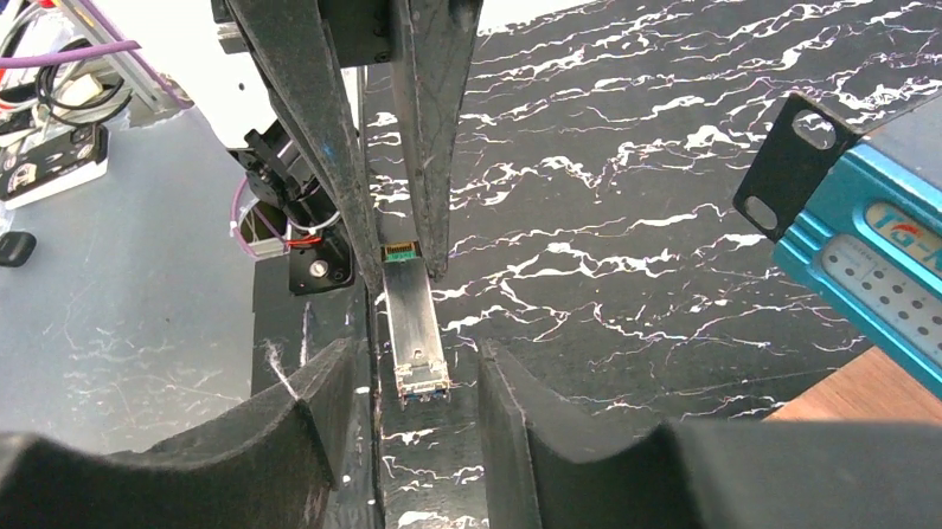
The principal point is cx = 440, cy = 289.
From the spot where the gripper fingertips meet, where is the screw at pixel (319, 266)? I want three numbers in inches, along the camera axes x forward, y left, z up.
(15.3, 4.7, 1.6)
pos of the small metal bracket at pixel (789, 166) relative to cam, x forward, y left, z up, in inches
(5.4, -3.7, 1.3)
